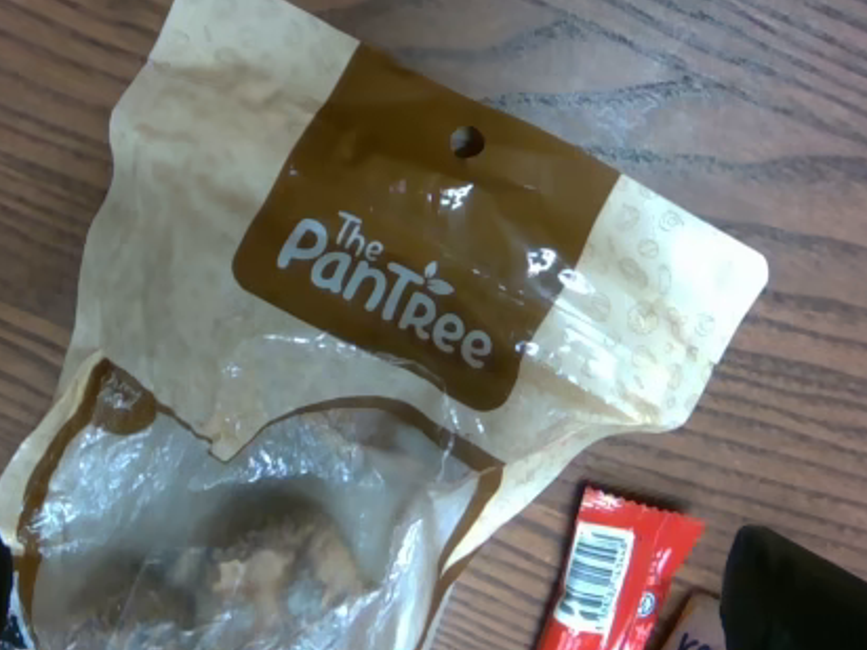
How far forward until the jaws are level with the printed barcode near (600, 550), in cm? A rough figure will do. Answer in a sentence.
For the fingertips to be even with the printed barcode near (600, 550), the arm must advance 7 cm.
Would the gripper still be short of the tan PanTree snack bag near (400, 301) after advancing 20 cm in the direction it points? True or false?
false
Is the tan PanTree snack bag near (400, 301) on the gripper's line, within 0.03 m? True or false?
true
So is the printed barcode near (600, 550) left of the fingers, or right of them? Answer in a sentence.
Measured against the claw, the printed barcode near (600, 550) lies right.
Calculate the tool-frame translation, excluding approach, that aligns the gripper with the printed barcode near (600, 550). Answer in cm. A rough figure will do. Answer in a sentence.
In the end effector's frame, pointing the fingers straight at the printed barcode near (600, 550) calls for a shift of 7 cm right and 7 cm down.
